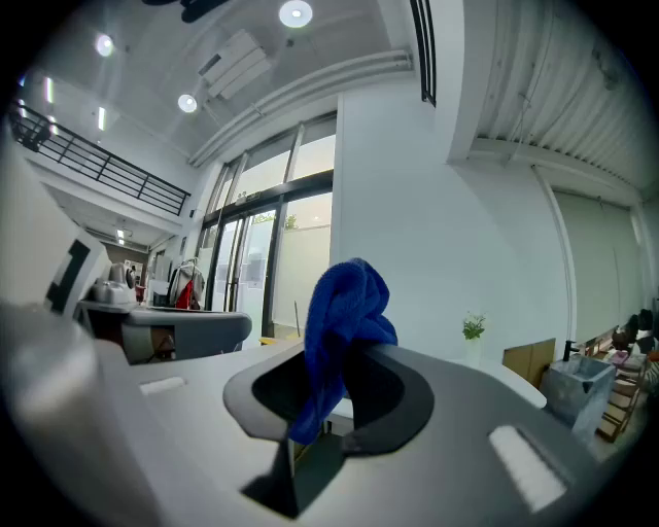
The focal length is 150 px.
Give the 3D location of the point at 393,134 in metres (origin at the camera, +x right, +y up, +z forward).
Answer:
(0.673, 1.388, 1.355)

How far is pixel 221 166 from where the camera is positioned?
10.978ft

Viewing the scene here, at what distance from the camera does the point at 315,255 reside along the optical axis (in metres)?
1.784

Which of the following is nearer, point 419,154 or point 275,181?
point 419,154

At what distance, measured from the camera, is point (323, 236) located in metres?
1.796

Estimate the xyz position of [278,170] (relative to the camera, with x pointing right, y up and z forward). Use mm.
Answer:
(-939, 1595, 2422)

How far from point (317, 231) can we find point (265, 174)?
5.918ft

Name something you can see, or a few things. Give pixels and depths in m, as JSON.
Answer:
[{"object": "cloth", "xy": [345, 314], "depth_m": 0.080}]

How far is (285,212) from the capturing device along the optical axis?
6.944ft

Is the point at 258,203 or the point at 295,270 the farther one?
the point at 258,203

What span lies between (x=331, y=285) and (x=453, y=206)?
1.443 meters

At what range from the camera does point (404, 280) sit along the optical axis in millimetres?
1095

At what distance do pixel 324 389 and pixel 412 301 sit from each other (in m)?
1.142

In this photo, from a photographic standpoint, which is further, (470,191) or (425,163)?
(425,163)

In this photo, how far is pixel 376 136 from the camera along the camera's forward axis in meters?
1.431

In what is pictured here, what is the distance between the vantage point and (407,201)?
1.192 m

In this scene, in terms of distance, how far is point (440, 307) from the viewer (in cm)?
95.7

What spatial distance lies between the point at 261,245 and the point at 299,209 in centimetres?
75.9
